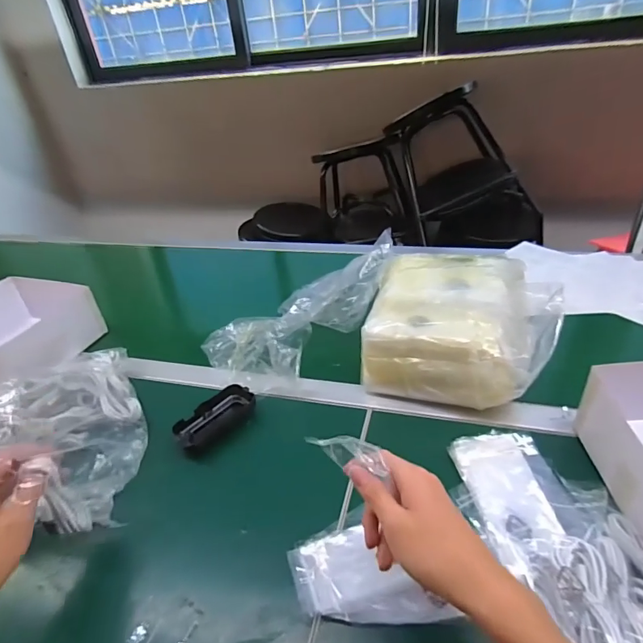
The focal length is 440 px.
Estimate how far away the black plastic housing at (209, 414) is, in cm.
58.9
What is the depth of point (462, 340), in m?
0.554
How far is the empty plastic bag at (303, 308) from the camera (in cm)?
70.0
